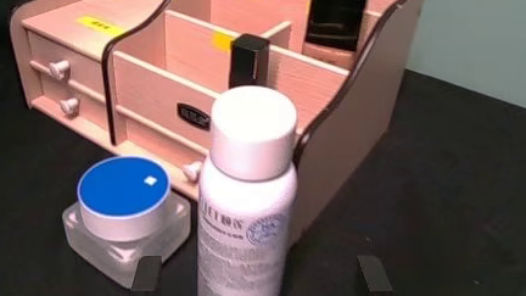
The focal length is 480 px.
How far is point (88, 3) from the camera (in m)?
0.437
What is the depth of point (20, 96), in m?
0.454
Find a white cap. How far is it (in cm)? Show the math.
Location: (252, 118)
Edges: (251, 180), (254, 85)
Apparent size = sqrt((254 - 251)^2 + (180 - 85)^2) = 95 px
Real size ≈ 4.1 cm
Depth = focal length * real size / apparent size = 480 * 4.1 / 95 = 20.7 cm
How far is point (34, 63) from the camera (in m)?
0.418
